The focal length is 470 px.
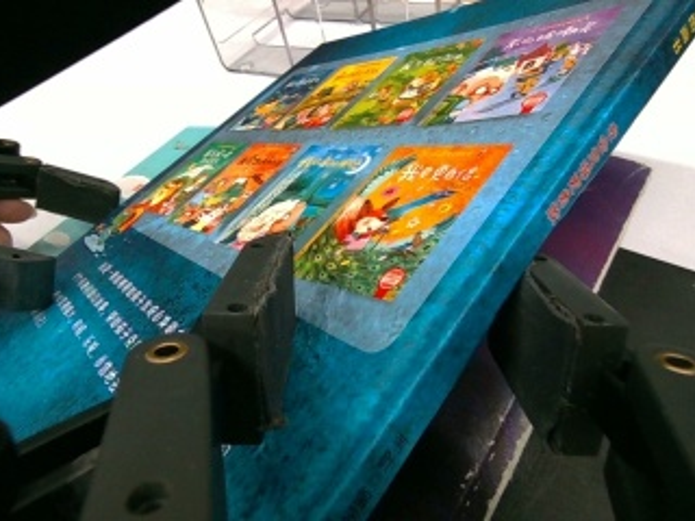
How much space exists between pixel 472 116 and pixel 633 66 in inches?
1.71

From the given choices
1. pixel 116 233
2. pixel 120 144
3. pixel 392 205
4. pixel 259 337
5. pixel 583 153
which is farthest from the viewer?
pixel 120 144

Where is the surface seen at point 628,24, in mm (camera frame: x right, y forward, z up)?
(80, 131, 67)

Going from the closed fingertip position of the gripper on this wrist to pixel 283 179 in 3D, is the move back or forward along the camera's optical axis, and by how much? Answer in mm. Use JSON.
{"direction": "forward", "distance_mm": 69}

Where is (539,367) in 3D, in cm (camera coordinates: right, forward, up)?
(3.3, 8.0, -1.8)

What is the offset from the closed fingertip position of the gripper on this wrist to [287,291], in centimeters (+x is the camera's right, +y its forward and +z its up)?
(-2.3, -1.8, 0.0)

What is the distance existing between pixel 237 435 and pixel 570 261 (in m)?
0.126

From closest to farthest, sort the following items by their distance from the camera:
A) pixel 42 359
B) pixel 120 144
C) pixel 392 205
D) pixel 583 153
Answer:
pixel 583 153 < pixel 392 205 < pixel 42 359 < pixel 120 144

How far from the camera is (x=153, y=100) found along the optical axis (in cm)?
39.5

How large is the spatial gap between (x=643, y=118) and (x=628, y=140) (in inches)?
0.90

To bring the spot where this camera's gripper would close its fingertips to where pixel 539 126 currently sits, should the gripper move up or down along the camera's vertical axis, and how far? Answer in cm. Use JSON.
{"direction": "up", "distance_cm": 3.8}

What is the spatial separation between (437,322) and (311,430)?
28mm

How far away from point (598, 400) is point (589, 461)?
0.065 meters

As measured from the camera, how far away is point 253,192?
0.185 meters

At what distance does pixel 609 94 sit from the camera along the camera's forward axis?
104mm

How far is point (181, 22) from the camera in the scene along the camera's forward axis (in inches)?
19.86

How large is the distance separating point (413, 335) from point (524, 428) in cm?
6.5

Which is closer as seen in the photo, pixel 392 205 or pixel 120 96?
pixel 392 205

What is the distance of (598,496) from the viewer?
118 millimetres

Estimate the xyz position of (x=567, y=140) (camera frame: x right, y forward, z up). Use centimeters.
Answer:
(4.6, 9.8, 2.5)

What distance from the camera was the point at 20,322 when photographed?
200 millimetres

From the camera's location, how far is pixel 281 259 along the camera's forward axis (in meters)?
0.094

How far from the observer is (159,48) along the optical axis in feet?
1.536

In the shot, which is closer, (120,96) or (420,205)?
(420,205)

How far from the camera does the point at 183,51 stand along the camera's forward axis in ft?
1.490

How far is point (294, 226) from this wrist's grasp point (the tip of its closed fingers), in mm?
47
